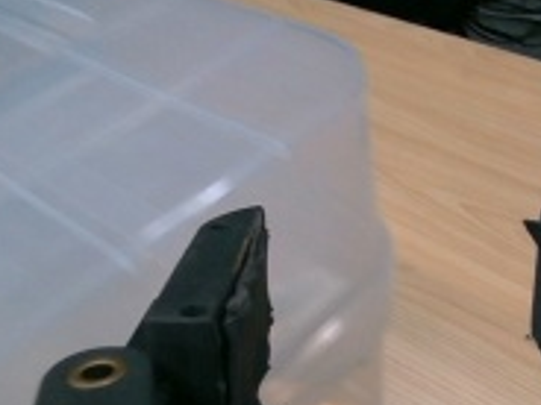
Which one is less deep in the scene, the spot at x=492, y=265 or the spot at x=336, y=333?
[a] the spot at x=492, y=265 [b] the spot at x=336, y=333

[b]

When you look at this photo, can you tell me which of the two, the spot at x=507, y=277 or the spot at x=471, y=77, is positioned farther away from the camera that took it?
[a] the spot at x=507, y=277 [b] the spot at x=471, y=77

[b]

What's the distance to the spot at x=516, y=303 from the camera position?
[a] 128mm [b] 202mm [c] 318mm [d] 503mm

[c]

